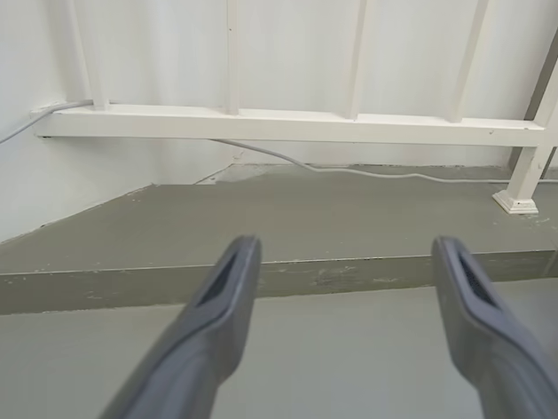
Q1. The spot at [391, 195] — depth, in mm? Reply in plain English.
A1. The camera is separated from the spot at [391, 195] by 842 mm.

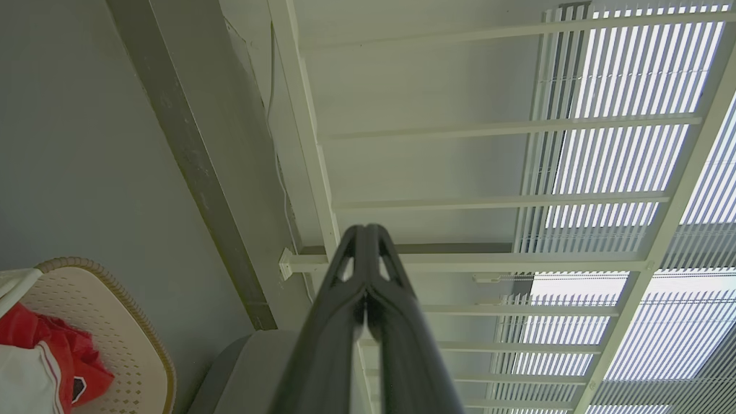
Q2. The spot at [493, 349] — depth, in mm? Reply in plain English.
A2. The camera is separated from the spot at [493, 349] by 1158 mm.

